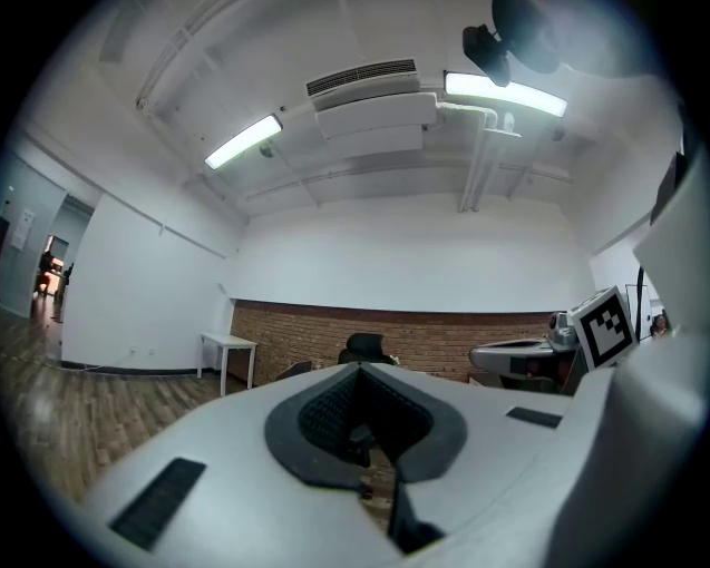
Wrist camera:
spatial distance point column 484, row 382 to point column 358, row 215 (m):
2.39
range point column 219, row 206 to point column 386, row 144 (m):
2.84
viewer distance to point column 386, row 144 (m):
1.20
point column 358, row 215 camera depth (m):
2.22
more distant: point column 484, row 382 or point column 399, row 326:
point column 399, row 326
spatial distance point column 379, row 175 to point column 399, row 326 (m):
1.87
